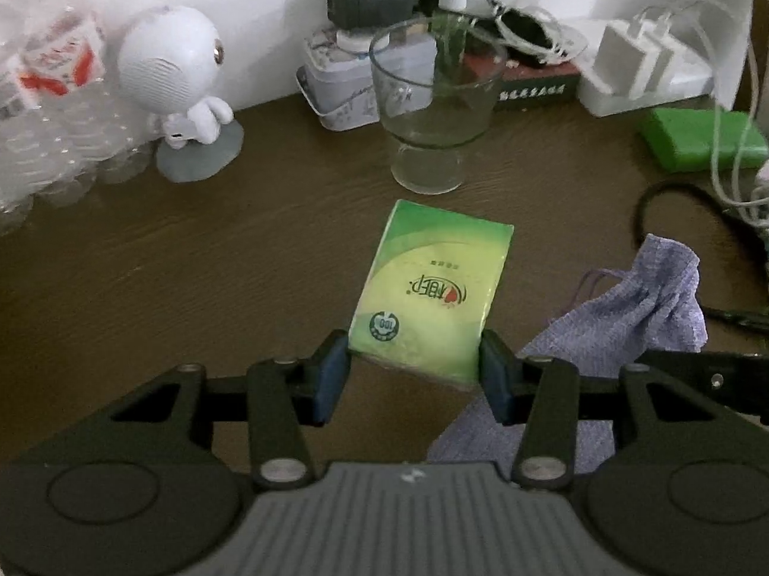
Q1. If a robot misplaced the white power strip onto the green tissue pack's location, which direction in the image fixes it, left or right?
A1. Right.

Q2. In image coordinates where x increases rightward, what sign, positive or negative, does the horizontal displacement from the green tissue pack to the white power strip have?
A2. Positive.

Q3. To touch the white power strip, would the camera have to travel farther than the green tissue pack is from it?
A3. Yes.

